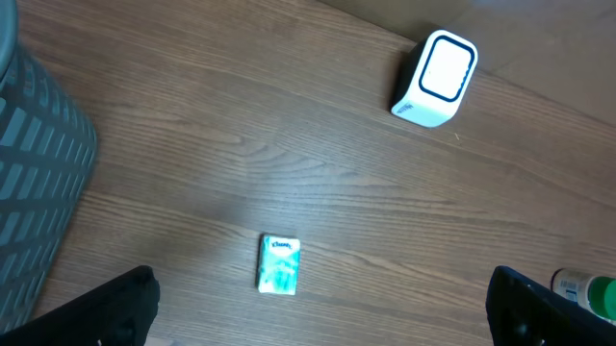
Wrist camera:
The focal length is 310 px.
<question>Relative to the camera, is point <206, 242> farther off than point <504, 289>? Write 1 for yes and 0 for no.</question>
<answer>1</answer>
<question>What's the distance to point <275, 72> from the camera position?</question>
<answer>It's 47.3 cm away.</answer>
<question>How far is point <54, 251> from where the picture was taken?</question>
<answer>Estimated at 35.8 cm.</answer>
<question>I'd like the distance from the camera to point <482, 67>.</question>
<answer>I'd say 56.9 cm.</answer>
<question>what is distance of point <359, 261> to the camera</question>
<answer>It's 47.7 cm away.</answer>
<question>What depth does the camera see point <218, 255> at?</question>
<answer>Around 42.6 cm.</answer>
